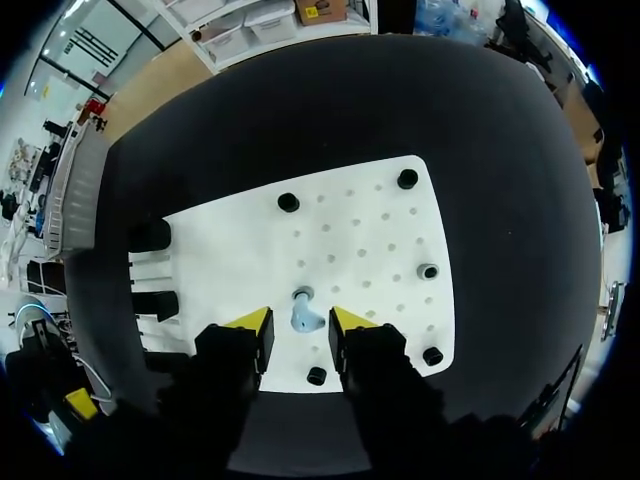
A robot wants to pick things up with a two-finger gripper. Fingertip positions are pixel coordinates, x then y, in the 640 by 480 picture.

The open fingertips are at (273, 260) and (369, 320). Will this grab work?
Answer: No

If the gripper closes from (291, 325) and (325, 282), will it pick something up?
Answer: Yes

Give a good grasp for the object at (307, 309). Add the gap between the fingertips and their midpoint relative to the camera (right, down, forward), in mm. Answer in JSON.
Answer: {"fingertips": [[282, 335], [342, 273]], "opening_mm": 56, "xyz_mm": [2, 45, 124]}

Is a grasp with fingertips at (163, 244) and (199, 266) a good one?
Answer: No

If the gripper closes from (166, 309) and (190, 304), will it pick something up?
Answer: Yes

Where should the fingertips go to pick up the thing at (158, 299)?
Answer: [[156, 287], [199, 316]]

